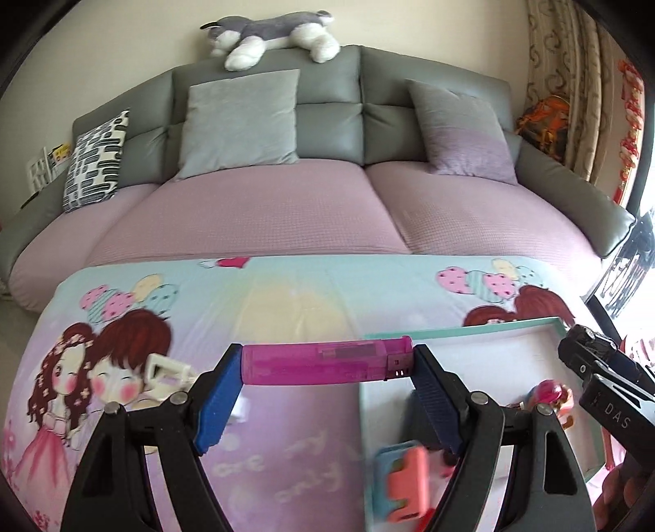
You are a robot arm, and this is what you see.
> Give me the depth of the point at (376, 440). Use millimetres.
188
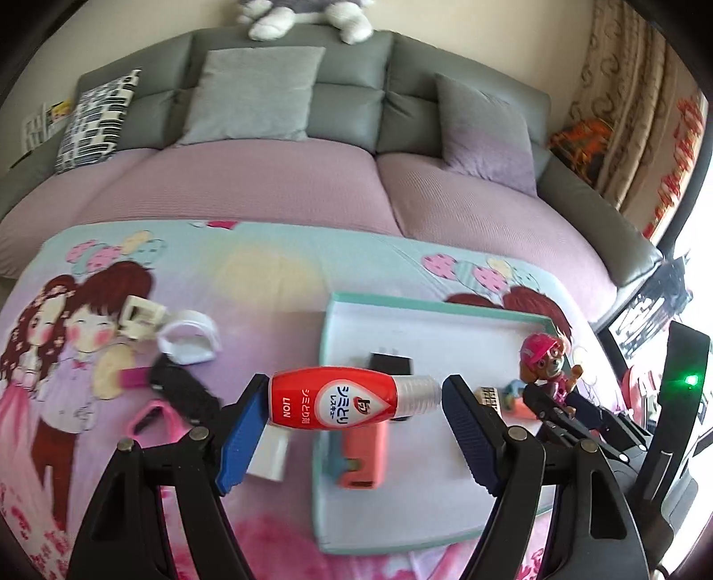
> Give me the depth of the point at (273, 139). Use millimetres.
646
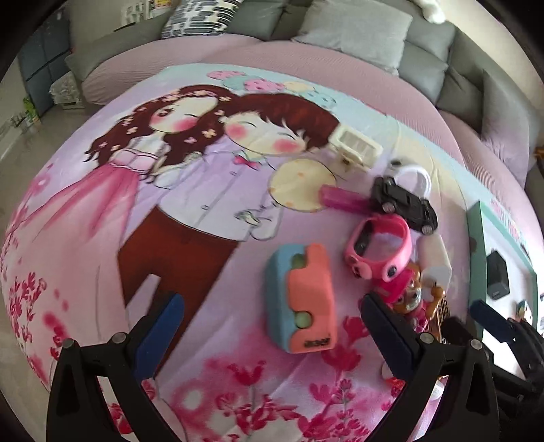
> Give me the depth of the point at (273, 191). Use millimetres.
176
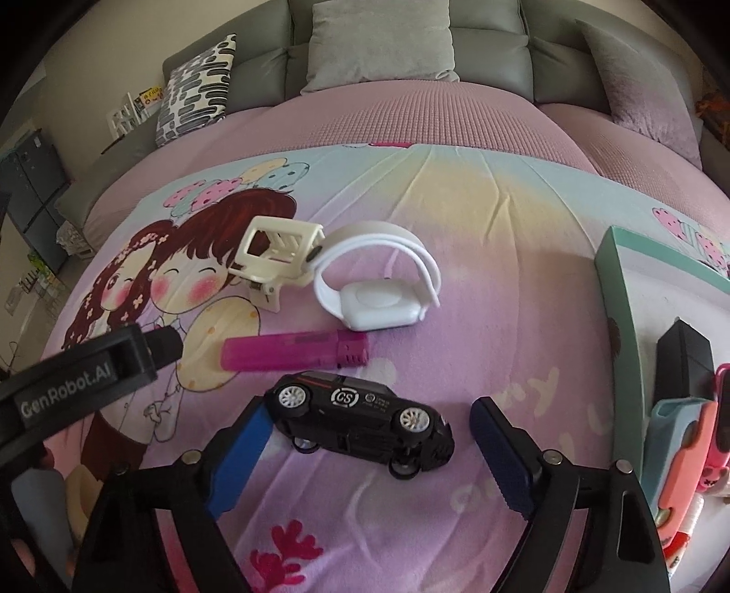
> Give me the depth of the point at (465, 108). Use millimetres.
336
